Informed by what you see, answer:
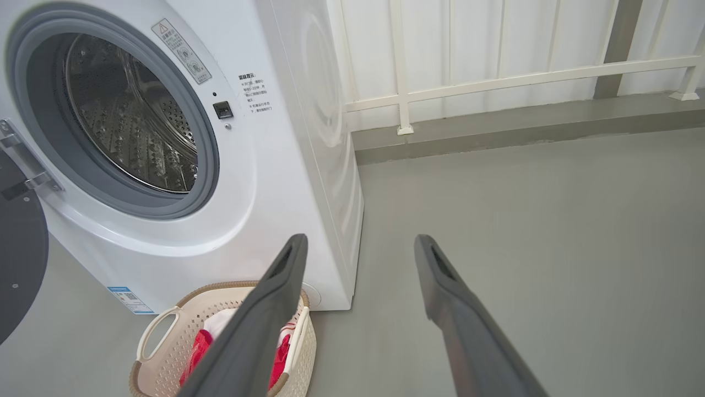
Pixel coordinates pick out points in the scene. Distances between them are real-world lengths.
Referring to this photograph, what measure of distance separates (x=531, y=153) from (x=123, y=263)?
1.348m

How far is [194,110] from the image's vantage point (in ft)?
1.238

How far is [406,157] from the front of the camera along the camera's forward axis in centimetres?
124.1

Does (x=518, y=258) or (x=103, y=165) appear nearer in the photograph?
(x=103, y=165)

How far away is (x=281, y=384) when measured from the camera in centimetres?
37.9

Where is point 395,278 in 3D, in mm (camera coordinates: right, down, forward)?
(109, 143, 688)

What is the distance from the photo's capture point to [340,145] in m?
0.640

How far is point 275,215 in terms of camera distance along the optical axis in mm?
456

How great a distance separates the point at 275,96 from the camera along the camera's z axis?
339 millimetres

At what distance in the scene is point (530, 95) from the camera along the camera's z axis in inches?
49.32

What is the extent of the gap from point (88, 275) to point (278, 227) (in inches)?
39.06

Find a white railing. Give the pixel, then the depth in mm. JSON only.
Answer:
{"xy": [495, 77], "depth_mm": 1168}

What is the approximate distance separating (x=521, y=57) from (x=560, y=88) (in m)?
0.275

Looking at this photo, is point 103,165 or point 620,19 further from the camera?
point 620,19

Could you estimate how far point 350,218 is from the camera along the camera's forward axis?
0.687m

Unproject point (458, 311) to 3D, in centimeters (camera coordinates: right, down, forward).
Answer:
(2.9, 2.4, 7.3)

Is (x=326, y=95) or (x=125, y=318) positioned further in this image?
(x=125, y=318)

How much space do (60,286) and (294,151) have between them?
3.934ft
